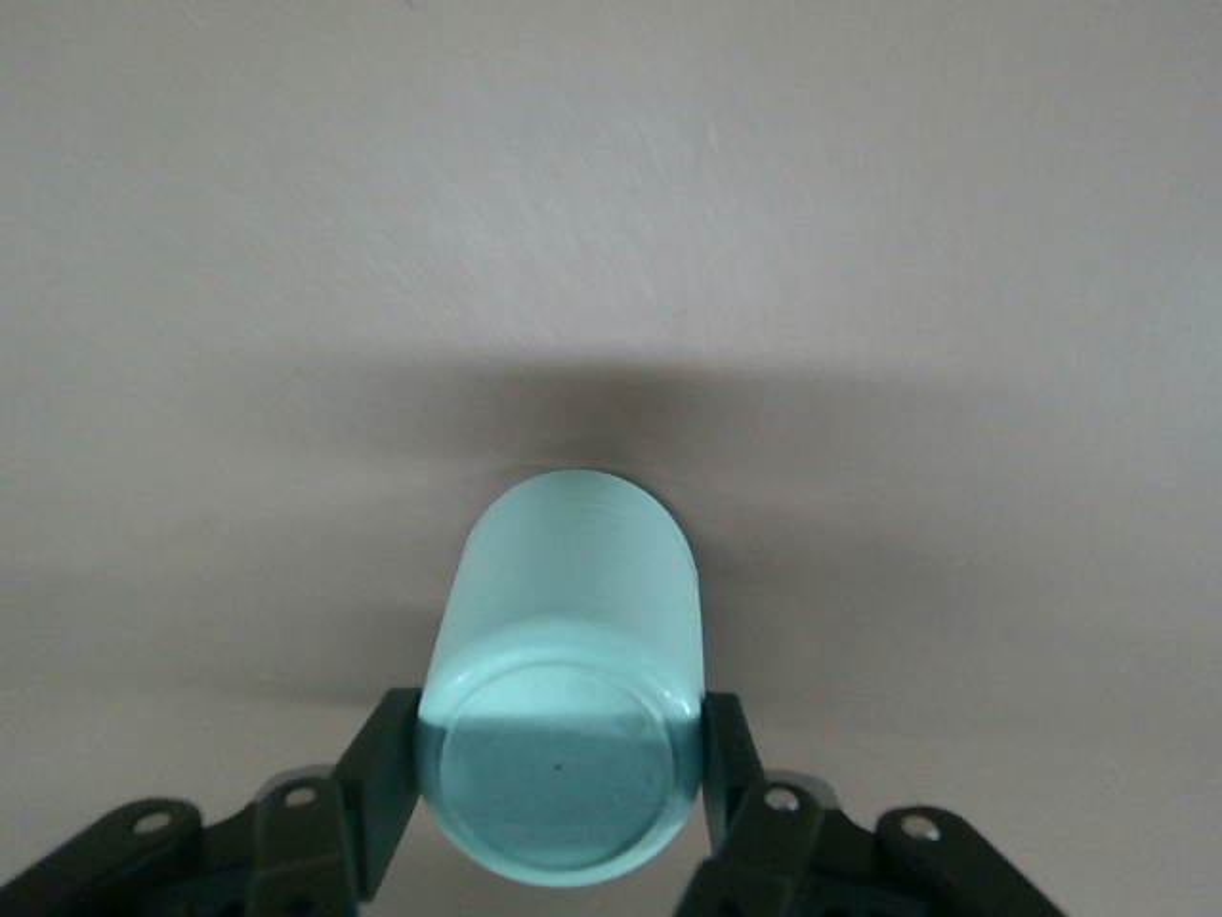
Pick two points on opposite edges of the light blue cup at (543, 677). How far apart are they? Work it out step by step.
Real size ≈ 5.3 cm
Edges: (428, 675), (701, 681)
Apparent size = √((701 − 428)² + (681 − 675)²) = 273 px
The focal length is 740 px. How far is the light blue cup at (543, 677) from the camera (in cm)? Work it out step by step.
Depth = focal length × real size / apparent size = 740 × 5.3 / 273 = 14.4 cm
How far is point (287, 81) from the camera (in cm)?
20.1
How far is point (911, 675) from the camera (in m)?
0.236
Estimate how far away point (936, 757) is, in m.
0.242
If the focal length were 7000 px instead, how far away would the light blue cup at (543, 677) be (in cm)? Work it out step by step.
Depth = focal length × real size / apparent size = 7000 × 5.3 / 273 = 135.9 cm
